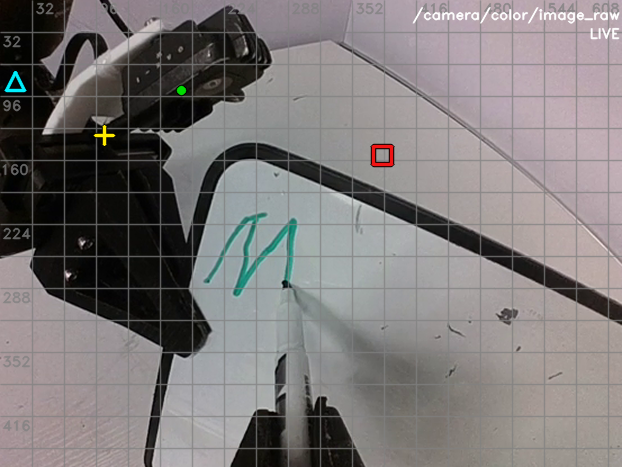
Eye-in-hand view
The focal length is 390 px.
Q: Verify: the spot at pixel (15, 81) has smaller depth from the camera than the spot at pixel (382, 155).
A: Yes
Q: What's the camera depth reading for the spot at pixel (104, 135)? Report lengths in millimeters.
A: ~138 mm
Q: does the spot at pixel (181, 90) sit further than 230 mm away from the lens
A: No
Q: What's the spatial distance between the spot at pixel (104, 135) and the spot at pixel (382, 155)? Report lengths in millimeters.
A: ~372 mm
